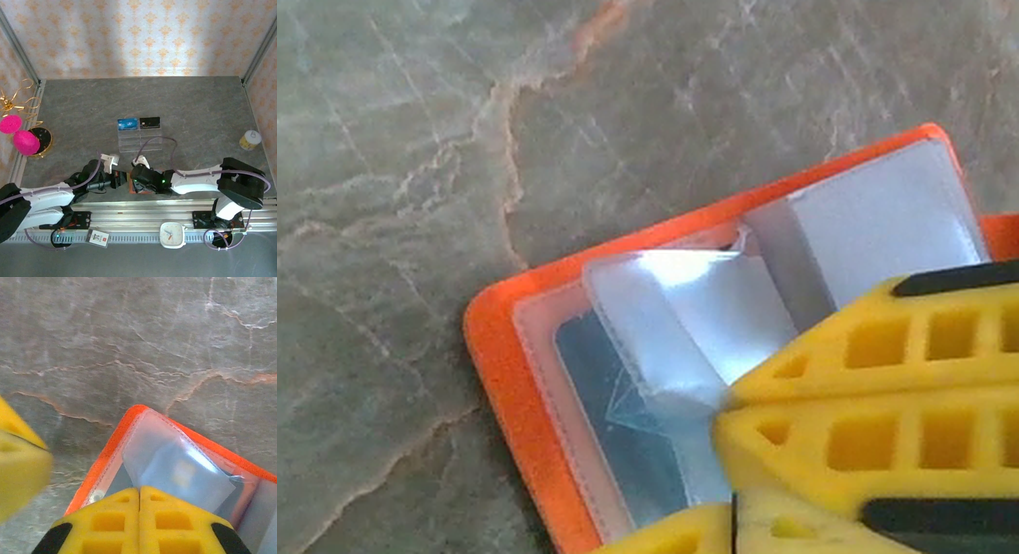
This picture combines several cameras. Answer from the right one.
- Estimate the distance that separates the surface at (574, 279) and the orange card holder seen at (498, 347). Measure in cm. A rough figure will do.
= 2
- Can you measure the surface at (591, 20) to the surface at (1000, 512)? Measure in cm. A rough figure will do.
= 12
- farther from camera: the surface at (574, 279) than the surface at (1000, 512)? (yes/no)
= Yes.
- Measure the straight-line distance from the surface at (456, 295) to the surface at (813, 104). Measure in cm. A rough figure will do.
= 12
